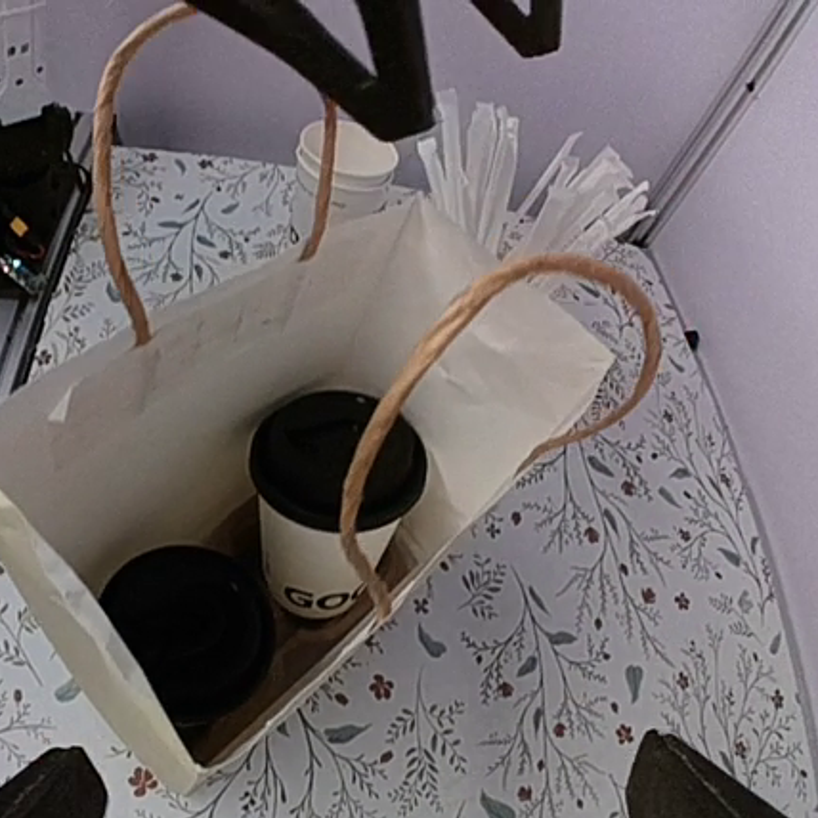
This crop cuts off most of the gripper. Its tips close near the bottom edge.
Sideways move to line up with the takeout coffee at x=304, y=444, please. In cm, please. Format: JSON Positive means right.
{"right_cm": -2.4}

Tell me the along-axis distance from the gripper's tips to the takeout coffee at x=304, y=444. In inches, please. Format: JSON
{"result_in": 8.8}

